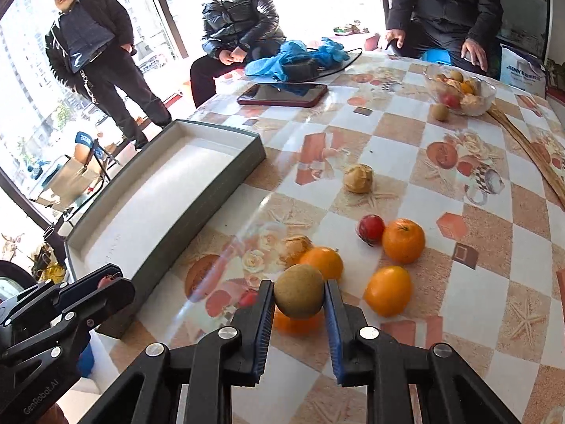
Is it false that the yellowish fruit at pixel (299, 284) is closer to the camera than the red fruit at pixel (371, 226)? No.
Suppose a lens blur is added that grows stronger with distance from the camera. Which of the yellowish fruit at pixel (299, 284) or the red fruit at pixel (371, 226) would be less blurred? The yellowish fruit.
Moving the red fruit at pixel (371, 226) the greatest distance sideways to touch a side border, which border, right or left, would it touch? Left.
